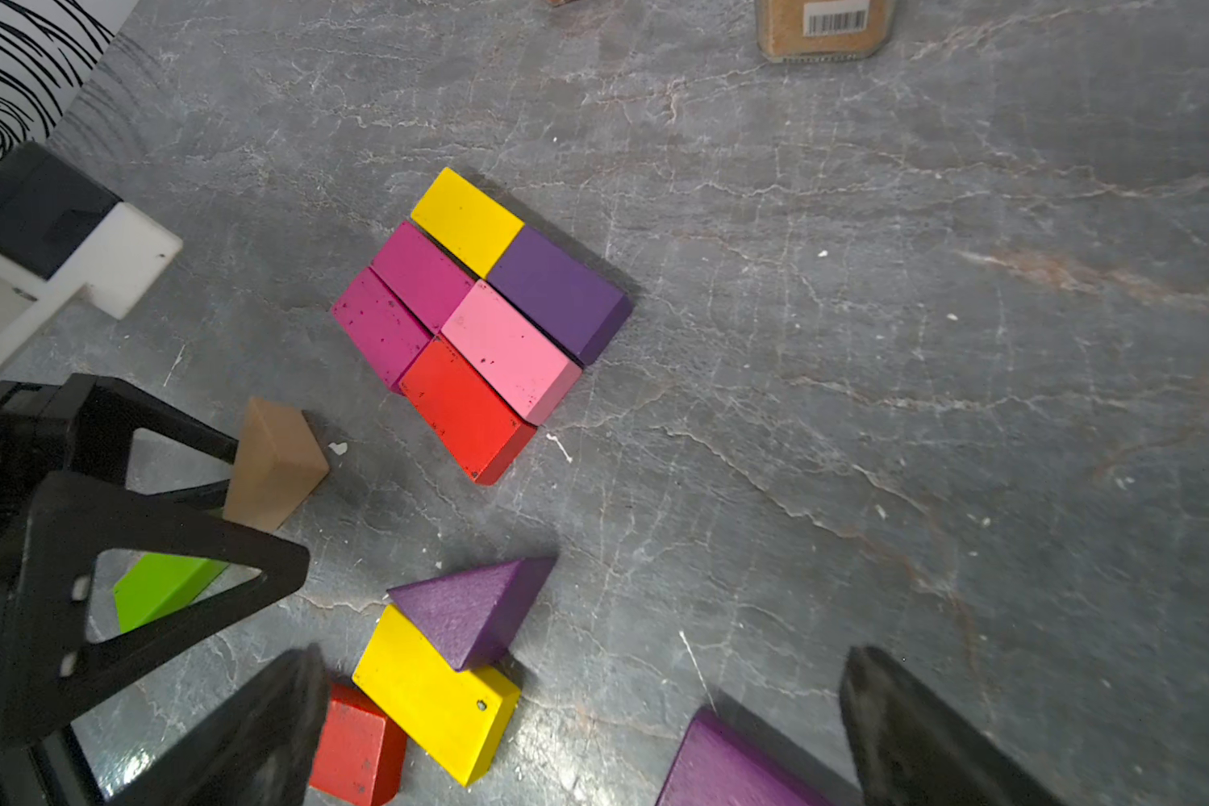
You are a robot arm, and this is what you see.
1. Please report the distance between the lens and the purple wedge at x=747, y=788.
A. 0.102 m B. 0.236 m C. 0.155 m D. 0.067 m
C. 0.155 m
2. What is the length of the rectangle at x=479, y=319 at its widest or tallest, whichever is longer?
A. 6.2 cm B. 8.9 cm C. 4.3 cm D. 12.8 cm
A. 6.2 cm
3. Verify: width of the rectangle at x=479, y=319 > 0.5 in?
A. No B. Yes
B. Yes
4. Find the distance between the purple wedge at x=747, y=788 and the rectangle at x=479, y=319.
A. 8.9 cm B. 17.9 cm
B. 17.9 cm
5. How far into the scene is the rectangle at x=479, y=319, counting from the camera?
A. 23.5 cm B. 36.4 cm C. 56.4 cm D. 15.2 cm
A. 23.5 cm
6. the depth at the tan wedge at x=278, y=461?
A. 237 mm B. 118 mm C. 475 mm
A. 237 mm
